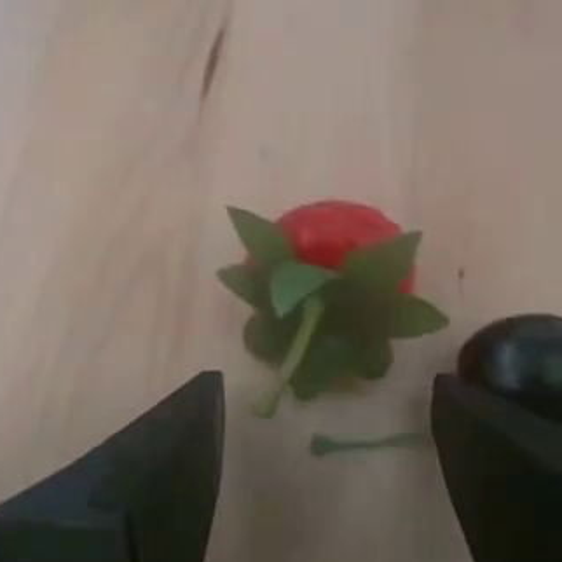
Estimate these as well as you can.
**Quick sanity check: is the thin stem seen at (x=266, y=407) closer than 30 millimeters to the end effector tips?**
Yep

